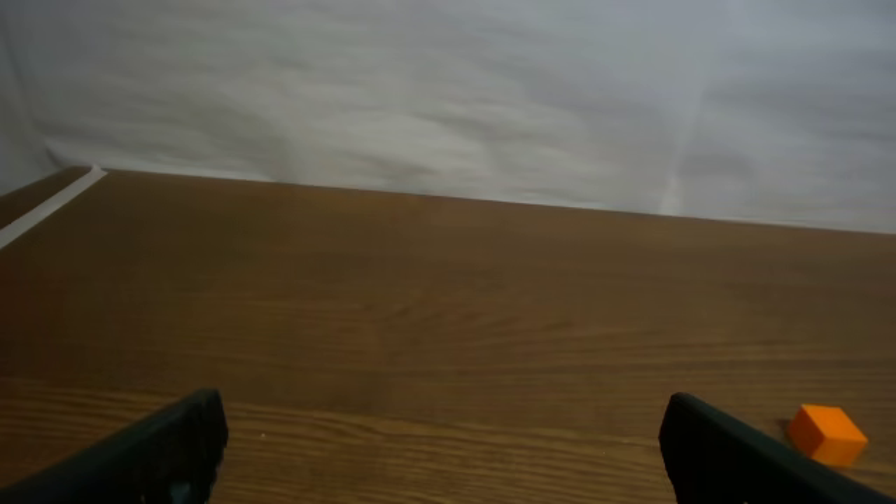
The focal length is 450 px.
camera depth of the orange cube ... 284 millimeters.
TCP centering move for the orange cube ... 241 millimeters to the right, 153 millimeters down.
